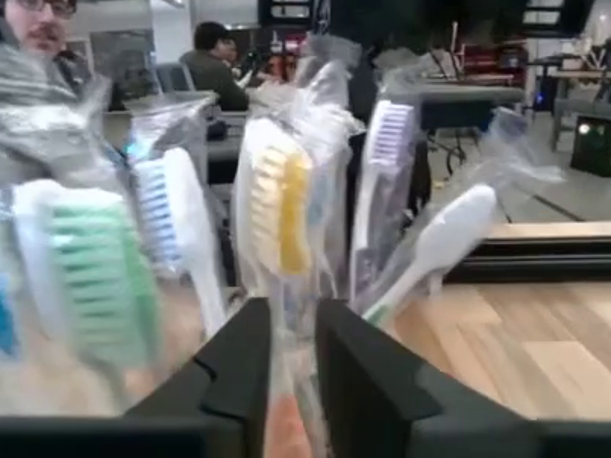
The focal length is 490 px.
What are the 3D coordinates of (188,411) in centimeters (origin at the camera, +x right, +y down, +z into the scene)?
(-1.4, 2.2, 5.8)

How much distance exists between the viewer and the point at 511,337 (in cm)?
39.9

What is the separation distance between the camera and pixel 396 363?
0.08 m

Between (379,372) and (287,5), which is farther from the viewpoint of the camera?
(287,5)

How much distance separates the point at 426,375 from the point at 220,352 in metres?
0.03

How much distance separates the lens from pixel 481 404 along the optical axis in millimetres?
65

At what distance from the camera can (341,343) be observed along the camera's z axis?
0.273ft

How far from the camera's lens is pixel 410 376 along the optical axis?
71 mm

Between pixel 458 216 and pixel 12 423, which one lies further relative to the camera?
pixel 458 216

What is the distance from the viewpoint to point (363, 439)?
2.94 inches

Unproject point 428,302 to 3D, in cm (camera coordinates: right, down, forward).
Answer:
(10.8, 6.6, 45.5)

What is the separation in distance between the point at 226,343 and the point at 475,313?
393 millimetres

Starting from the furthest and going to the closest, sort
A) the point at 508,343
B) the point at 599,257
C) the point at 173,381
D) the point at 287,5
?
1. the point at 599,257
2. the point at 508,343
3. the point at 287,5
4. the point at 173,381

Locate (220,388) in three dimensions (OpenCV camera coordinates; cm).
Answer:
(-1.1, 2.1, 6.4)

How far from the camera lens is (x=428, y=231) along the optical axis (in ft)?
0.56

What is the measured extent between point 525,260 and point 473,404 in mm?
491

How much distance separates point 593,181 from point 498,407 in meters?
4.70

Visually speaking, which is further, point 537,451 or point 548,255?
point 548,255

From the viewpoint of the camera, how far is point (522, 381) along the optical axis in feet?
1.13

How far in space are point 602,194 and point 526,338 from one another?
3.94 m

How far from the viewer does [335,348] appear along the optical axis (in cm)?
8.7

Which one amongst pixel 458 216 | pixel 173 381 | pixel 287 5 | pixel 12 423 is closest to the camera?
pixel 12 423
